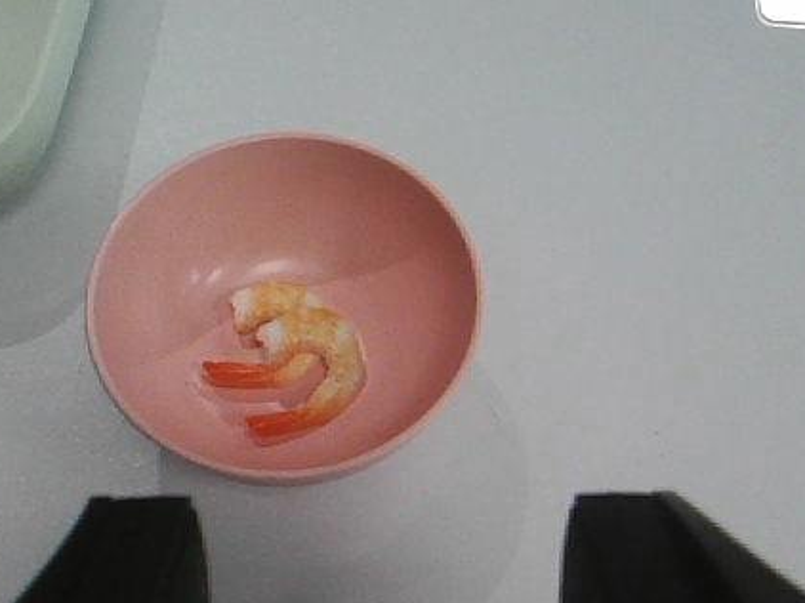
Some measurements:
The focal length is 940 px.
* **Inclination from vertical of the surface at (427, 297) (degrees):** 34 deg
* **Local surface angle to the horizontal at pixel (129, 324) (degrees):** 68 deg
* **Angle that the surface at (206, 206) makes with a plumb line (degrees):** 25 deg
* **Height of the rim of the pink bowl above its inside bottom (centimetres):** 5.2 centimetres
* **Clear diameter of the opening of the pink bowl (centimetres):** 12.7 centimetres
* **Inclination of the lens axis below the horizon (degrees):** 61 deg
